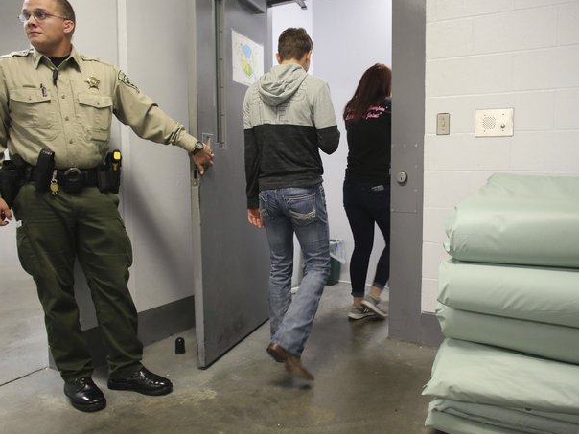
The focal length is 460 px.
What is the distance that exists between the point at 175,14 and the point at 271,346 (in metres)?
1.95

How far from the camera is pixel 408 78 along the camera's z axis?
236 cm

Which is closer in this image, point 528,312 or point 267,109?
point 528,312

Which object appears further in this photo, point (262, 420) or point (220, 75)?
point (220, 75)

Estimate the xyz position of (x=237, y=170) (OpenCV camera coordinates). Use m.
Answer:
(-0.28, -0.26, 2.53)

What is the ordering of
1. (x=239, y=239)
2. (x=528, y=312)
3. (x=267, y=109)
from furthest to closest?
(x=239, y=239) > (x=267, y=109) > (x=528, y=312)

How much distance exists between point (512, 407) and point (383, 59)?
2820 mm

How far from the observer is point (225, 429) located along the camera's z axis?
1696 millimetres

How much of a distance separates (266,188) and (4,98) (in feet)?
3.54

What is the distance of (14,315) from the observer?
314 cm

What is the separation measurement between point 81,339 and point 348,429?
3.87 ft

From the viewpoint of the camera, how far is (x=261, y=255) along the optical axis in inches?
110

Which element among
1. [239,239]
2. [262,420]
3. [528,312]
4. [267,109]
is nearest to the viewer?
[528,312]

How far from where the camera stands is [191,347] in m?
2.51

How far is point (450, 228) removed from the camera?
1.57 meters

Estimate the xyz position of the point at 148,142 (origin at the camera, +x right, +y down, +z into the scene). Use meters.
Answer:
(-0.76, -0.40, 2.52)

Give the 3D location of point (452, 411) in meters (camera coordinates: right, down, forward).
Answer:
(0.55, 0.66, 1.50)

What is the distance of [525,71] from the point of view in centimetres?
206

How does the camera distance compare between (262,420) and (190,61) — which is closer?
(262,420)

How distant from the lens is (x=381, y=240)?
3.67m

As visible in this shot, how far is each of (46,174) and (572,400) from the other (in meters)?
1.99

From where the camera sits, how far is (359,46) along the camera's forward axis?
11.9 feet

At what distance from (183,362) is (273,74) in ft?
4.78
